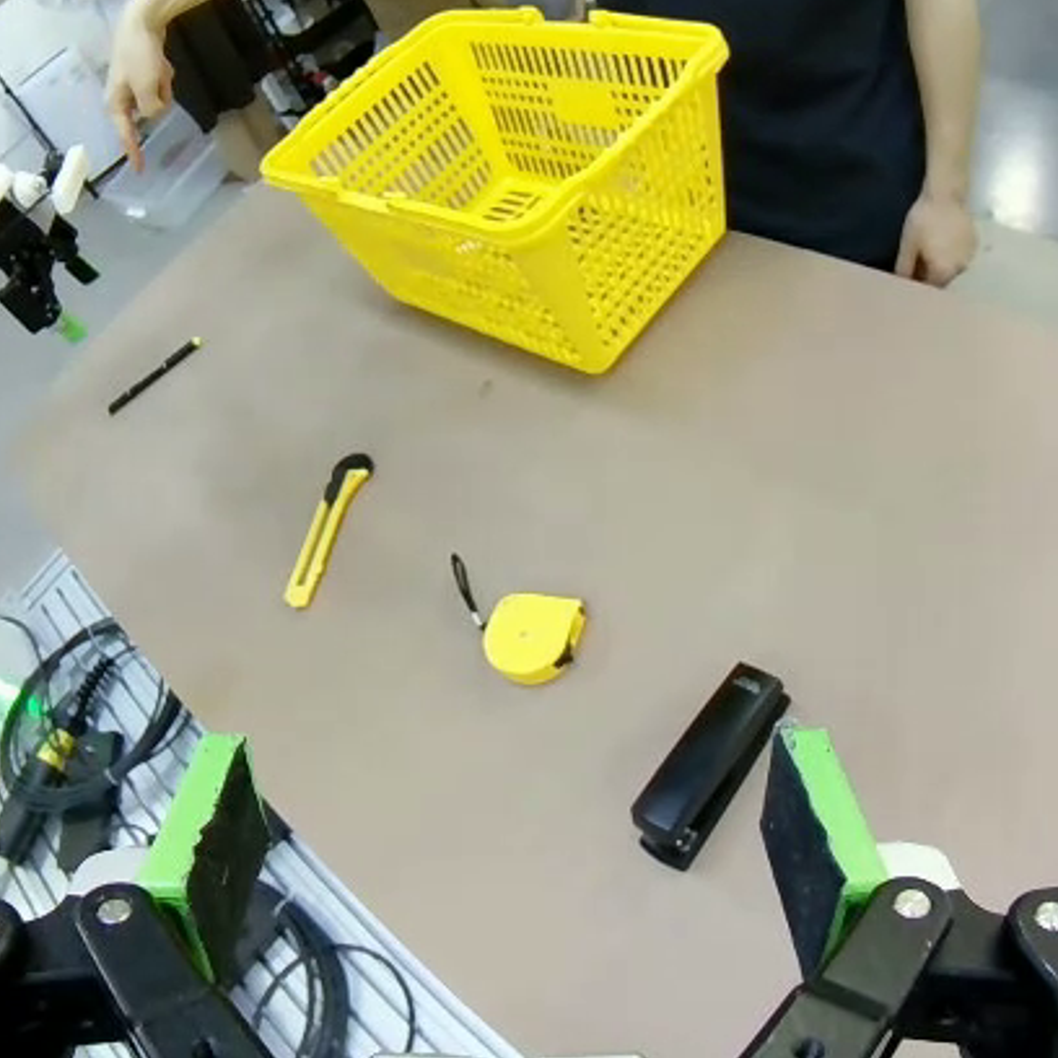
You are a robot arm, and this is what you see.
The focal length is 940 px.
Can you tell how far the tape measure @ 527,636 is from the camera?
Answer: About 59.5 centimeters
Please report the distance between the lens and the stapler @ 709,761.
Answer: About 47.7 centimeters
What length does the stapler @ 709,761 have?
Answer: About 12.1 centimeters
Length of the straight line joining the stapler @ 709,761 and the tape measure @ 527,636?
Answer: About 15.9 centimeters
